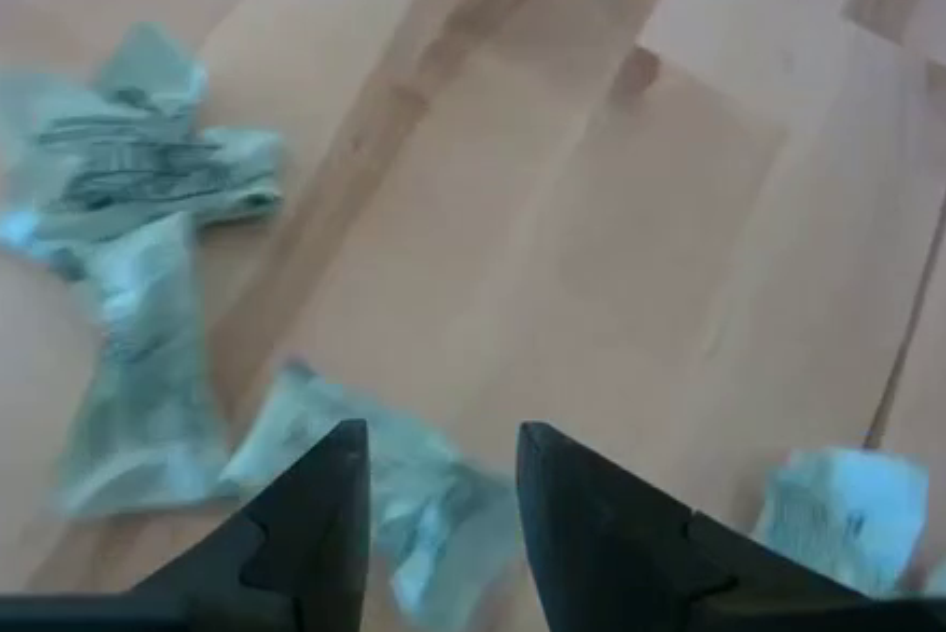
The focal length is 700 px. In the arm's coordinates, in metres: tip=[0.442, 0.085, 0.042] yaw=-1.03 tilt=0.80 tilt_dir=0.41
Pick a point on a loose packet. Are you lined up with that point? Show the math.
Loose packet: at (432, 501)
Going straight down, the gripper lands at: (426, 479)
Gap right in the image ~ 0.001 m
Gap up in the image ~ -0.004 m
Image right, in the arm's axes = (cos(yaw), sin(yaw)) = (cos(-1.03), sin(-1.03)) = (0.515, -0.857)
Image up, in the arm's axes = (-sin(yaw), cos(yaw)) = (0.857, 0.515)
Move = gap right * image right + gap up * image up = 0.001 * (0.515, -0.857) + (-0.004) * (0.857, 0.515) = (-0.003, -0.003) m
Target = tip + move = (0.442, 0.085) + (-0.003, -0.003) = (0.439, 0.082) m
Length of the move = sqrt((-0.003)**2 + (-0.003)**2) = 0.004 m
Lined up (within 0.02 m)? 0.004 < 0.02, so yes
